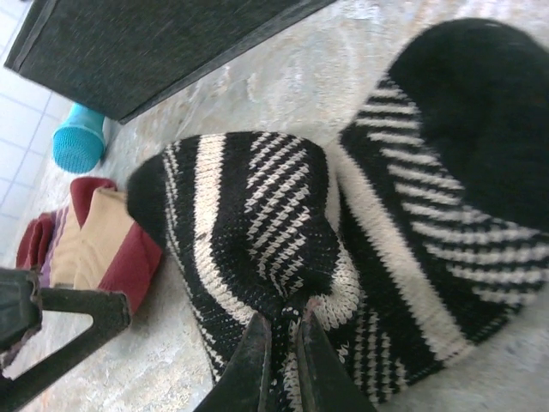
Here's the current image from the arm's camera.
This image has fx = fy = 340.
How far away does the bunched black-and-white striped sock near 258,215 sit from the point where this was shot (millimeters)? Approx. 95 mm
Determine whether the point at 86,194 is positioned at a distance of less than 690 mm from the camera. Yes
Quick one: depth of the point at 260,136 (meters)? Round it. Approx. 0.11 m
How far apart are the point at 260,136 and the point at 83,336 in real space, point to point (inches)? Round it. Approx. 5 in
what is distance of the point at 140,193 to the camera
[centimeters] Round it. Approx. 12 cm
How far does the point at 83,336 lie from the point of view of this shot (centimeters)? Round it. Approx. 14 cm
